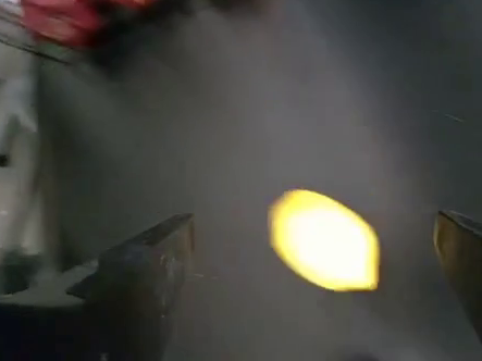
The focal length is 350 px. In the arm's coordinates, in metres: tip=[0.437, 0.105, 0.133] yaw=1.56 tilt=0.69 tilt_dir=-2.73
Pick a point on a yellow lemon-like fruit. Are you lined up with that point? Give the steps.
Yellow lemon-like fruit: at (323, 239)
Spot straight below the gripper: (360, 242)
Offset right in the picture ≈ -0.021 m
Offset up in the picture ≈ 0.002 m
Picture right, in the arm's axes = (cos(yaw), sin(yaw)) = (cos(1.56), sin(1.56)) = (0.011, 1.000)
Picture up, in the arm's axes = (-sin(yaw), cos(yaw)) = (-1.000, 0.011)
Move = offset right × picture right + offset up × picture up = -0.021 × (0.011, 1.000) + 0.002 × (-1.000, 0.011) = (-0.002, -0.021) m
Goal = tip + move = (0.437, 0.105) + (-0.002, -0.021) = (0.435, 0.084) m
Length of the move = √((-0.002)² + (-0.021)²) = 0.021 m
Lined up (within 0.02 m)? 0.021 ≥ 0.02, so no
